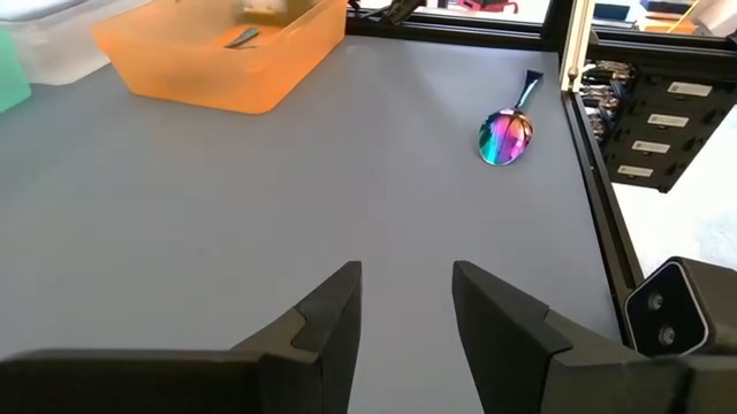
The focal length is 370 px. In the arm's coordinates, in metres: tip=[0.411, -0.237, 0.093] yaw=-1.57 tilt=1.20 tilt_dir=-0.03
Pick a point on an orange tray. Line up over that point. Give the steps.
Orange tray: at (221, 84)
Spot straight below the gripper: (382, 410)
Gap right in the picture ~ -0.143 m
Gap up in the picture ~ 0.257 m
Picture right, in the arm's axes = (cos(yaw), sin(yaw)) = (cos(-1.57), sin(-1.57)) = (0.001, -1.000)
Picture up, in the arm's axes = (-sin(yaw), cos(yaw)) = (1.000, 0.001)
Move = gap right * picture right + gap up * picture up = -0.143 * (0.001, -1.000) + 0.257 * (1.000, 0.001) = (0.257, 0.143) m
Goal = tip + move = (0.411, -0.237) + (0.257, 0.143) = (0.668, -0.094) m
Length of the move = sqrt(0.257**2 + 0.143**2) = 0.294 m
Lined up before the move (within 0.02 m)? 0.294 >= 0.02, so no
